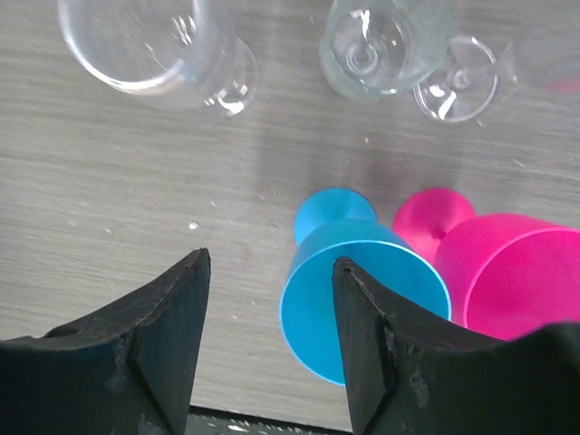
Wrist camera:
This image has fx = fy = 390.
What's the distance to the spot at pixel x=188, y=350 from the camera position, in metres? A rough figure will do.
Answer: approximately 0.11 metres
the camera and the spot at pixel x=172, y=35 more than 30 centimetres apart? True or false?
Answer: false
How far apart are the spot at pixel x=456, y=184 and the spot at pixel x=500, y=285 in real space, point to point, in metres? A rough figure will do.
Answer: approximately 0.10 metres
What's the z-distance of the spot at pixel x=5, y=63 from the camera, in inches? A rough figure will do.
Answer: approximately 13 inches
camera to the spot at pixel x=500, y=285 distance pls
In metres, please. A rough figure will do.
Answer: approximately 0.27 metres
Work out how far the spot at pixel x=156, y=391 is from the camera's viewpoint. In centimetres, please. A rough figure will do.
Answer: approximately 8 centimetres
